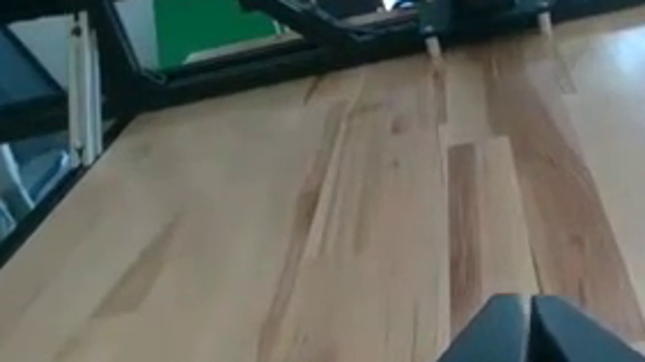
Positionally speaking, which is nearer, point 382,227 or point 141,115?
point 382,227

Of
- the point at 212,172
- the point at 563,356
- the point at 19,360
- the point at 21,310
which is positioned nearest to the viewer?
the point at 563,356

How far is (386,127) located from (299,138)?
74 millimetres

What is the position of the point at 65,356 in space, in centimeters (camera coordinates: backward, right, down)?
(-43.2, -13.5, 9.5)

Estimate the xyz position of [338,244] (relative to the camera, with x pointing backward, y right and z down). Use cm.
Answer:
(-44.5, 1.1, 3.7)

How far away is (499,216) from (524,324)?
1.102 feet

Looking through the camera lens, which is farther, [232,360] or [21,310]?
[21,310]

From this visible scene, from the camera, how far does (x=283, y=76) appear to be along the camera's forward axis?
0.749 m

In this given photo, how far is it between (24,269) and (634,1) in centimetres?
55.2

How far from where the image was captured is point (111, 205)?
0.599 metres

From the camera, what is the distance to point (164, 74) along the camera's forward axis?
31.46 inches

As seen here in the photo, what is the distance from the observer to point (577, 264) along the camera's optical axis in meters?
0.354

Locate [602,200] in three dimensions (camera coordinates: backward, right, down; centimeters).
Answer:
(-39.7, 15.7, 1.1)

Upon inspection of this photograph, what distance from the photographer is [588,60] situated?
0.576 metres

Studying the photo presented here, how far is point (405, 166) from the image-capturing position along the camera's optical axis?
511 millimetres

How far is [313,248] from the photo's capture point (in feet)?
1.472

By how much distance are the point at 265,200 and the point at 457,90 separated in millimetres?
187

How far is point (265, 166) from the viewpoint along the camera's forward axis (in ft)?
1.907

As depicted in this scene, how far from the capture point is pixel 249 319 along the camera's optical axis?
1.331ft

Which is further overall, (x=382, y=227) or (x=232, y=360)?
(x=382, y=227)

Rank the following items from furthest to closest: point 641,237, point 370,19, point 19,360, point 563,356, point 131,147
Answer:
point 370,19 > point 131,147 > point 19,360 > point 641,237 > point 563,356

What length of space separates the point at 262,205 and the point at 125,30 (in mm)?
320

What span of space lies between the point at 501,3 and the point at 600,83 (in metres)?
0.178
